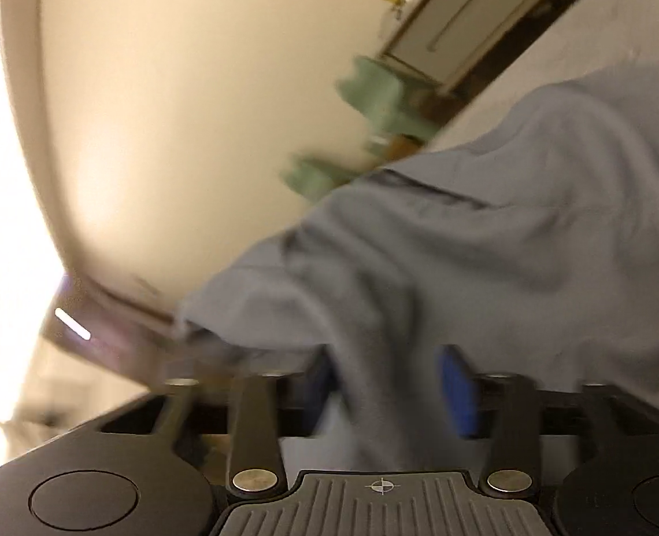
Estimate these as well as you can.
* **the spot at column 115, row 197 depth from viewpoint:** 301 cm
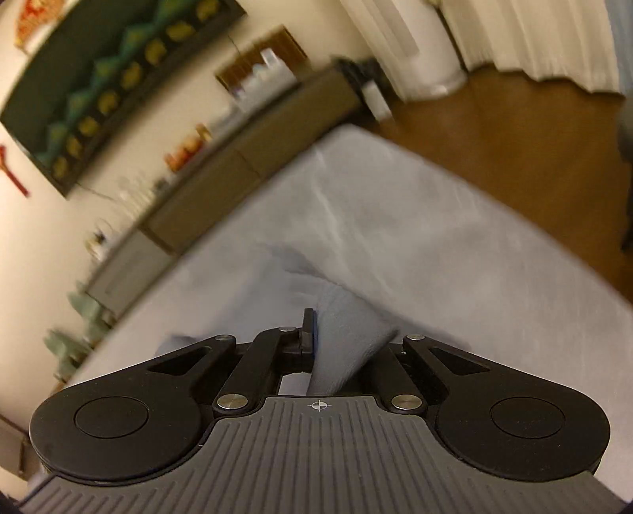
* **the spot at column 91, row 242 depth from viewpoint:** 137 cm
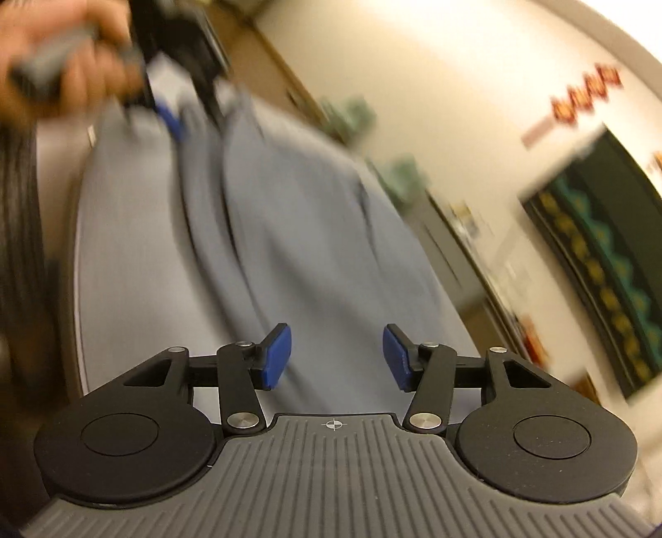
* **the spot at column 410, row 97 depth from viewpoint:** 209 cm
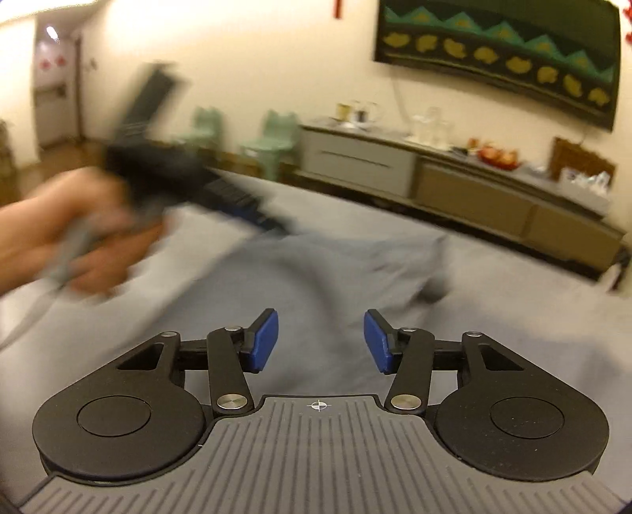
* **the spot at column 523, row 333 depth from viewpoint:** 26 cm
